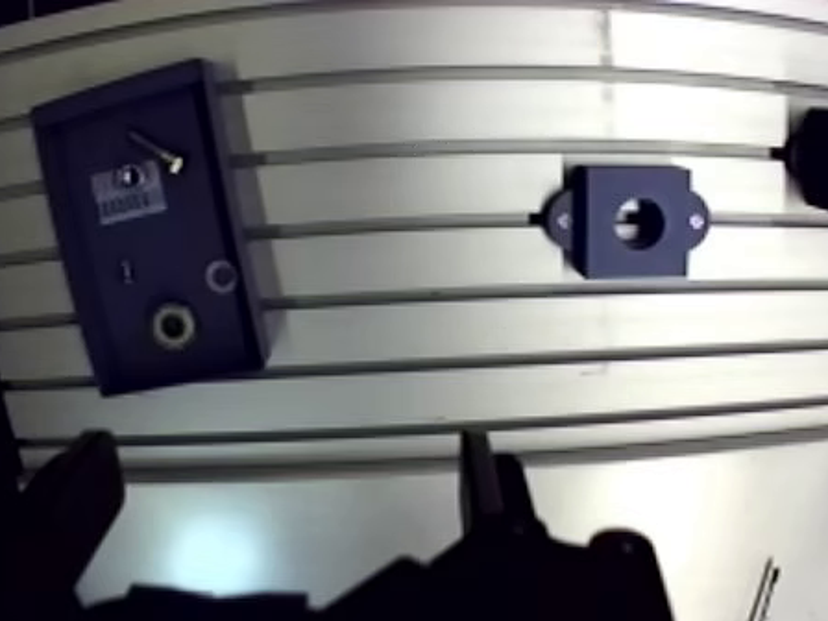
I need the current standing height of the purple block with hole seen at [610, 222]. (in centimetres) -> 2.6 cm
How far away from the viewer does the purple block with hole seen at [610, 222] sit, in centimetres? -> 44.2 cm
